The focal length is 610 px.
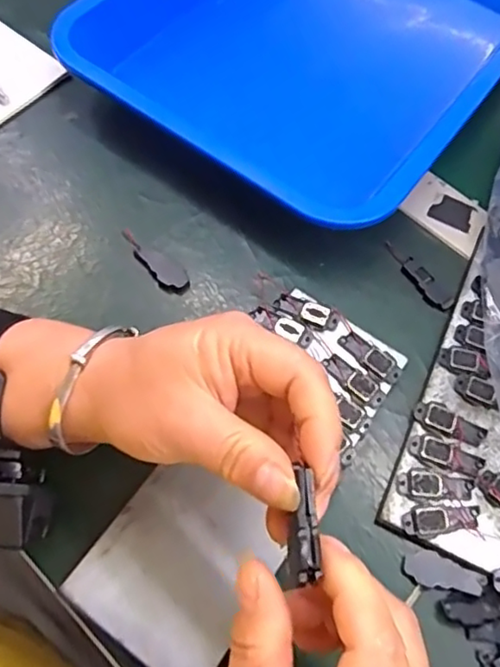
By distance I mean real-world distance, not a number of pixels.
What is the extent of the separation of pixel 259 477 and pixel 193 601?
113mm

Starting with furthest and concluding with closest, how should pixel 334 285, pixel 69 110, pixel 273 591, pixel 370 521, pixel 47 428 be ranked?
pixel 69 110, pixel 334 285, pixel 370 521, pixel 47 428, pixel 273 591

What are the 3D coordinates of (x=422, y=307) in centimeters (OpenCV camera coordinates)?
(10.7, -1.7, 36.7)

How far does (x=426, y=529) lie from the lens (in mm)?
311

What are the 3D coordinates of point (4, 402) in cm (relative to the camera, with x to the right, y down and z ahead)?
(-10.4, 2.8, 27.1)

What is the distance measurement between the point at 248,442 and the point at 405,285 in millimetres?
191

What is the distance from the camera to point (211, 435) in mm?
229

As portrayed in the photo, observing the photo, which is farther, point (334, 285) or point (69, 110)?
point (69, 110)

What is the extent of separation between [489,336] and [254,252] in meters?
0.152

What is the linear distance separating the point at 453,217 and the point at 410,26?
18.6 centimetres

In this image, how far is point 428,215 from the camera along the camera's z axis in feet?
1.303

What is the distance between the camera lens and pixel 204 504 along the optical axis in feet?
1.048

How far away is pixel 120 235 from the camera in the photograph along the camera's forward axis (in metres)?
0.387

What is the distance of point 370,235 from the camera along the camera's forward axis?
39.2cm

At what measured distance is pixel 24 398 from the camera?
0.272m

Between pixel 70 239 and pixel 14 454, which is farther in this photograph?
pixel 70 239

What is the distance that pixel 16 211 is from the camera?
0.400 meters

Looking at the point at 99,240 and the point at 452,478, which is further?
the point at 99,240

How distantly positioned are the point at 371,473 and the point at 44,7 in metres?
0.424

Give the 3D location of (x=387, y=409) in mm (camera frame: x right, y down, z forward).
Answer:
(78, 42, 344)

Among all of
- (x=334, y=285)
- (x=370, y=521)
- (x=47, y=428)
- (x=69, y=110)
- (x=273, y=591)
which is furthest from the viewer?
(x=69, y=110)

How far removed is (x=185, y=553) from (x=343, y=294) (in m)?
0.171

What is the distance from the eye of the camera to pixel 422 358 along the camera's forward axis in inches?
13.89
